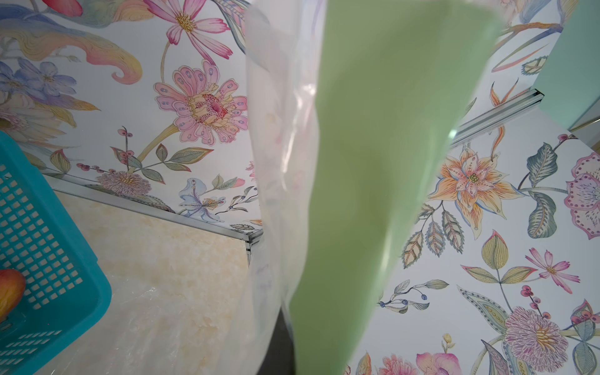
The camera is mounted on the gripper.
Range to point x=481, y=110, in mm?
574 millimeters
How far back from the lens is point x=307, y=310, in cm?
8.5 centimeters
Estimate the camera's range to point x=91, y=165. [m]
0.383 meters
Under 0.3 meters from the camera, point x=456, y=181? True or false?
false
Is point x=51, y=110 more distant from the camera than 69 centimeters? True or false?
false
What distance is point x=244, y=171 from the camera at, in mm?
510 millimeters
